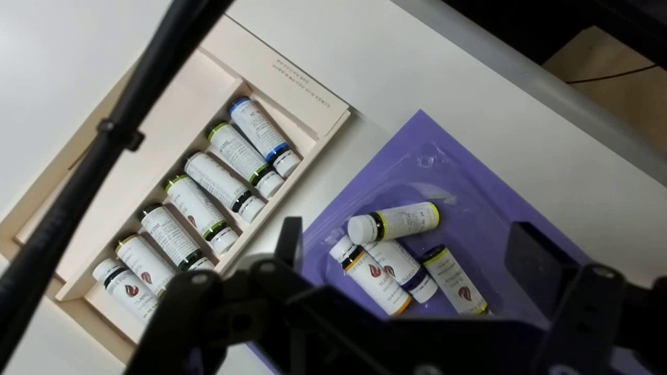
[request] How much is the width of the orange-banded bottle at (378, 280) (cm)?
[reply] 2.3 centimetres
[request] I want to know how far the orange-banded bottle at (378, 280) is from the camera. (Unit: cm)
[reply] 31.0 centimetres
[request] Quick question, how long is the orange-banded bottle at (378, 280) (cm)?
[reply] 7.6 centimetres
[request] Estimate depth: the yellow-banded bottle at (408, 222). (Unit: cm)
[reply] 30.3 centimetres
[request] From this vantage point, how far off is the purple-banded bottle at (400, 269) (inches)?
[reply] 12.2 inches
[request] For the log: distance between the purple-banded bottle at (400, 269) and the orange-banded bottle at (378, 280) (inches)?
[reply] 0.8 inches
